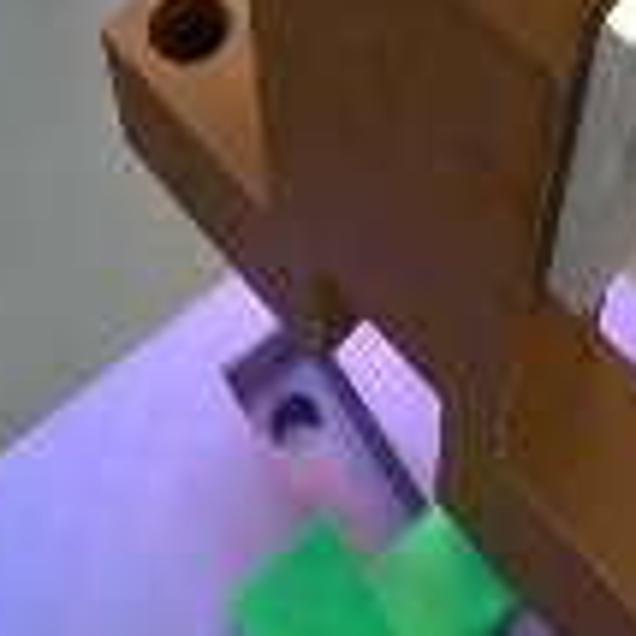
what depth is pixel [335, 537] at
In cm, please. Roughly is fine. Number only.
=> 23
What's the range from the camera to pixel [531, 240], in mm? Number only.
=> 133
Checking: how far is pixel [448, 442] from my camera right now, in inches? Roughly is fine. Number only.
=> 7
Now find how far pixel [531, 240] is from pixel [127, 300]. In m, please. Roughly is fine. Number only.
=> 0.29
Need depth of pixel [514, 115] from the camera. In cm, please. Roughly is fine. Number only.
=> 12
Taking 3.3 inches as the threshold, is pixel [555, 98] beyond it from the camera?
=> Yes
